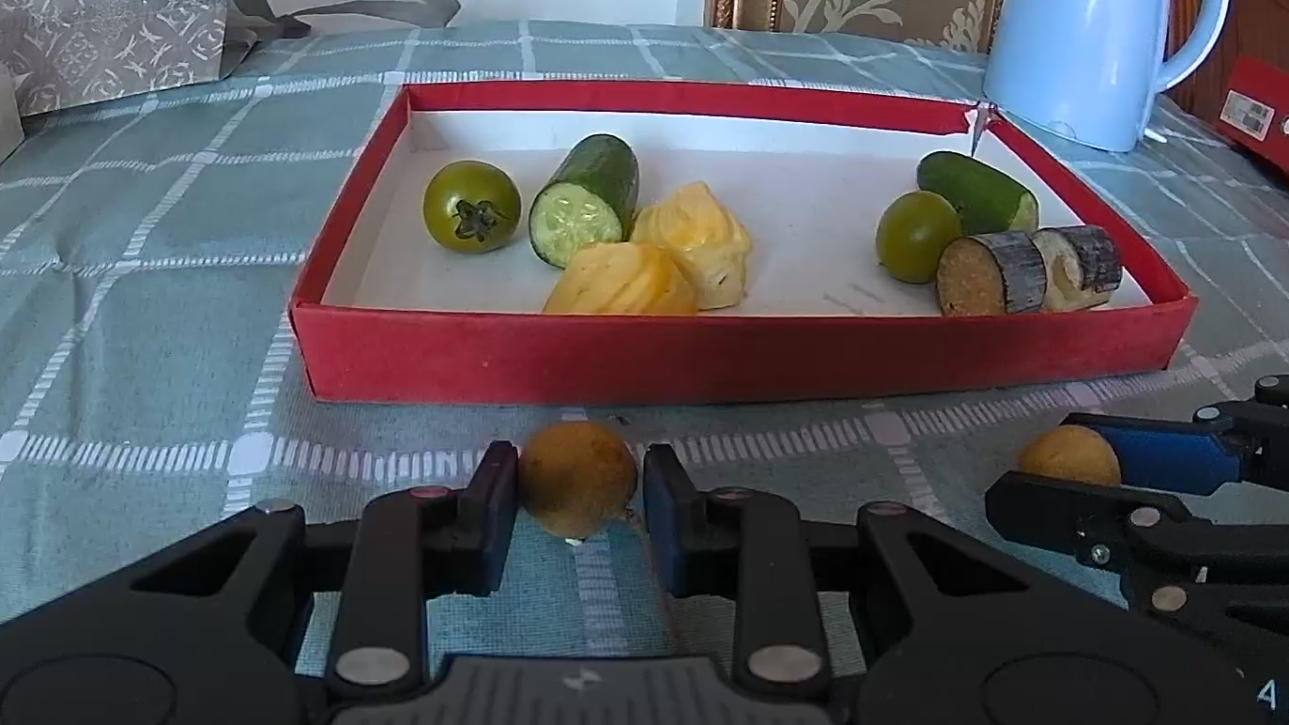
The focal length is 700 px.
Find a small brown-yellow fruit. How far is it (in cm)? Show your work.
Pixel: (576, 492)
Opposite edges: (546, 427), (605, 523)
Size in the image = √((605 − 546)² + (523 − 427)²) = 113 px
Real size ≈ 2.4 cm
Depth = focal length × real size ÷ size in the image = 700 × 2.4 ÷ 113 = 14.9 cm
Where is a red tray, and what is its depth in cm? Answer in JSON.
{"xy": [737, 346], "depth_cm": 17.7}
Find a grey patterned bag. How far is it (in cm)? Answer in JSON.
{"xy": [91, 7], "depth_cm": 37.7}
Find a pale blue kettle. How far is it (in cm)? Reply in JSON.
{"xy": [1101, 0], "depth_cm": 39.1}
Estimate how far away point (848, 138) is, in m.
0.34
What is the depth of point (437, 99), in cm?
32.6
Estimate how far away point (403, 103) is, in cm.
31.0
